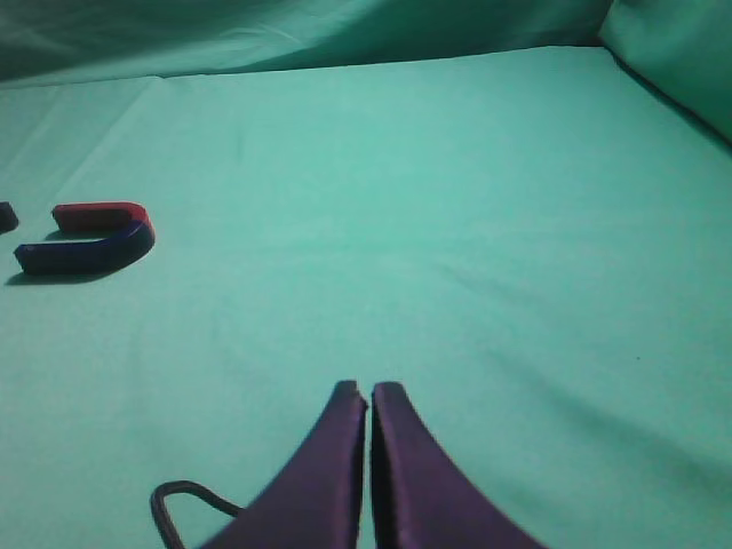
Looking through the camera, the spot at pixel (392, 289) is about 356 mm away.
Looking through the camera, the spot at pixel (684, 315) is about 327 mm away.
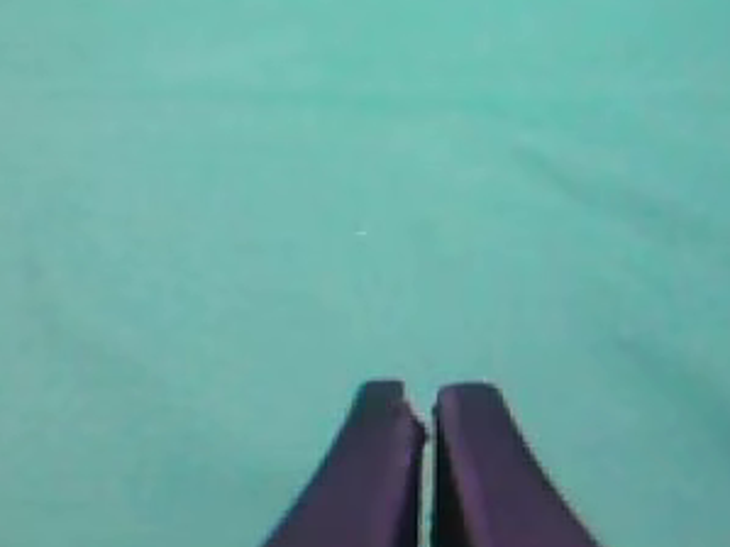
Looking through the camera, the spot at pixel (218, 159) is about 368 mm away.
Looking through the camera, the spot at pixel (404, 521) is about 91 mm away.
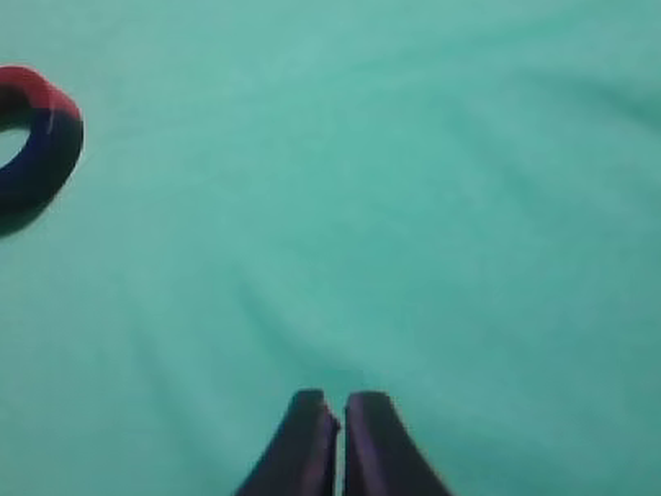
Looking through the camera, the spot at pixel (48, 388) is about 322 mm away.
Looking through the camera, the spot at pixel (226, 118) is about 344 mm away.
